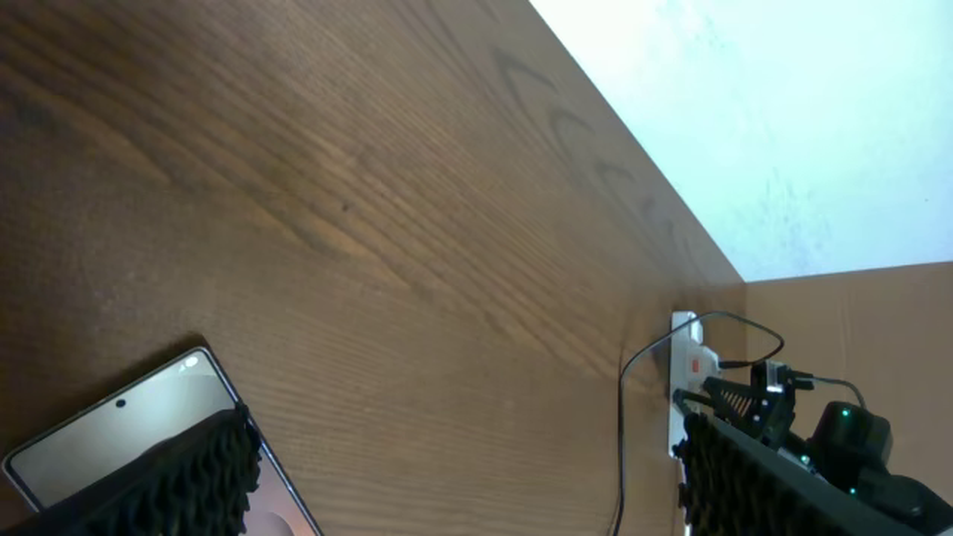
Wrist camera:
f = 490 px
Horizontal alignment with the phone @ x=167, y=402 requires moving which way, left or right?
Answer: left
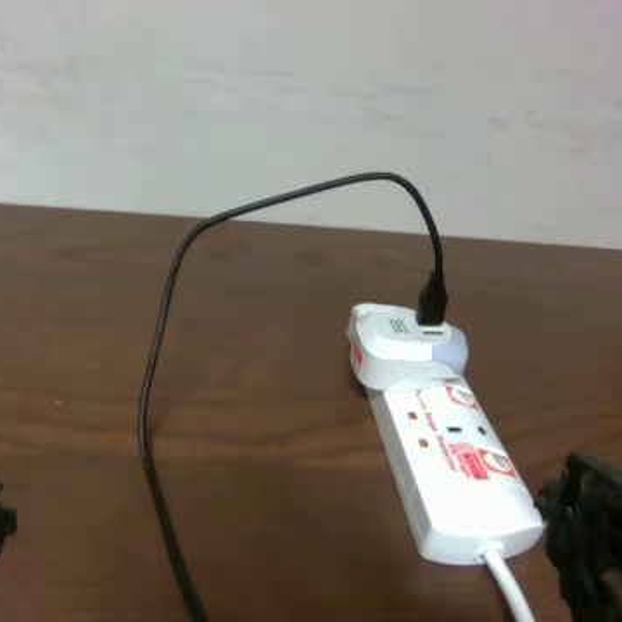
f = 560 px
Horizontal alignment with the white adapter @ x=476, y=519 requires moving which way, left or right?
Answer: right
